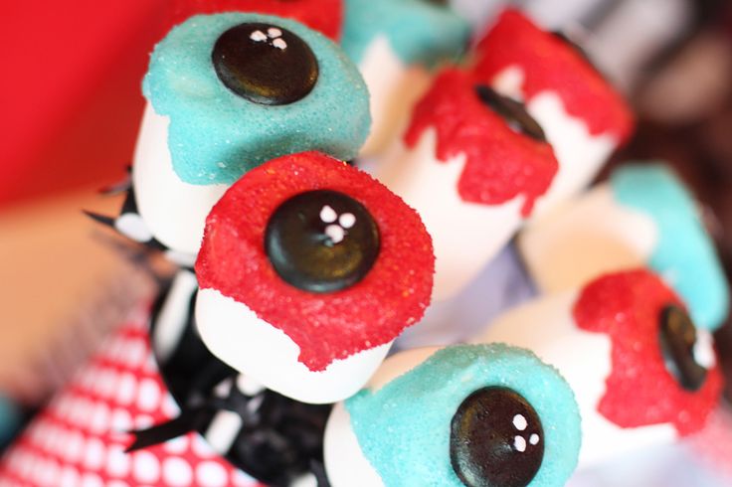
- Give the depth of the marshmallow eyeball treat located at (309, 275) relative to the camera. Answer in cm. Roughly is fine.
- I'd say 15 cm.
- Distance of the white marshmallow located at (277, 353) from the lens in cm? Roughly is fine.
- 16 cm.
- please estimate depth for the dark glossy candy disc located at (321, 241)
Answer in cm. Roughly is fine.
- Approximately 15 cm.
